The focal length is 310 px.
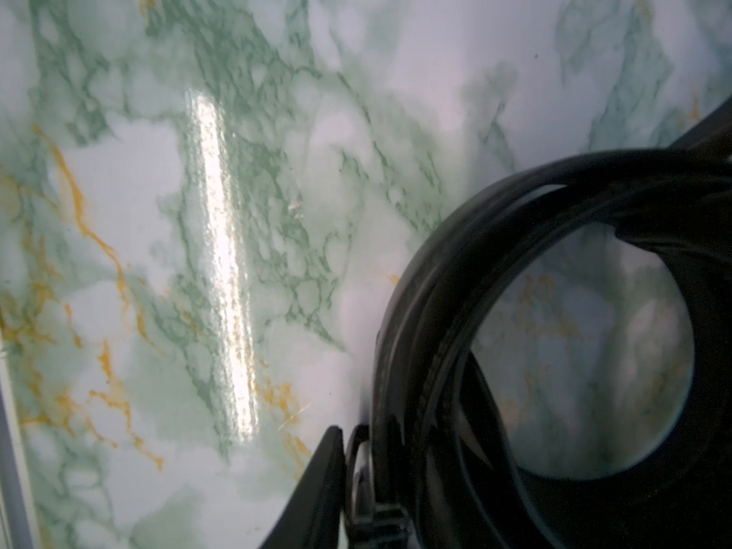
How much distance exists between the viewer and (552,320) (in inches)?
4.60

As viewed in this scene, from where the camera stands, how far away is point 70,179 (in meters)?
0.098

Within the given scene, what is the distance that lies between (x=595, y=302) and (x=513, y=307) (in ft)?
0.110

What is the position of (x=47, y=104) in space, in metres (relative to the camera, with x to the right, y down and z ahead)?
(-0.098, -0.049, 0.096)

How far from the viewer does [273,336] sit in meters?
0.109

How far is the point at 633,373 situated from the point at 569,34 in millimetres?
123

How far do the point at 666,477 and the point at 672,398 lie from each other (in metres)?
0.029

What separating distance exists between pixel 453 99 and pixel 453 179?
0.082 ft

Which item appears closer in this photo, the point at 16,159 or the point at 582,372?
the point at 16,159

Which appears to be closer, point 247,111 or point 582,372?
point 247,111

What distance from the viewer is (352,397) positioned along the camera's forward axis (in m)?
0.114

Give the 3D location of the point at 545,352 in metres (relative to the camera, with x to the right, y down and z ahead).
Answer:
(0.070, 0.028, 0.118)

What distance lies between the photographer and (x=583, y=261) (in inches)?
4.54

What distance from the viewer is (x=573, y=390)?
12.1 centimetres

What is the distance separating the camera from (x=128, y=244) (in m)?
0.102

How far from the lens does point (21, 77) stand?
94 millimetres
